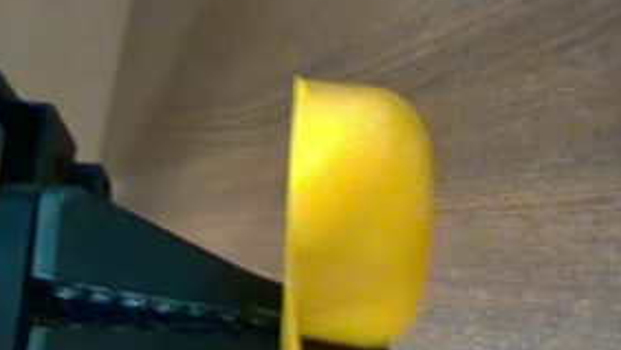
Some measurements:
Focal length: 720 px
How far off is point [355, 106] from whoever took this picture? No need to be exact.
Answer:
153mm
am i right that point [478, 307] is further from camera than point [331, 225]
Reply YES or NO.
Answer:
YES
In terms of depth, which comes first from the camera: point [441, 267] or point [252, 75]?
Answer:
Point [441, 267]
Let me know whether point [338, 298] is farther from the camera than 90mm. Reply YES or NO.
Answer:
YES
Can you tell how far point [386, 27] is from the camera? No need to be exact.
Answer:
398mm
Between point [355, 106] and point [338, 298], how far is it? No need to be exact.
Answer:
40mm
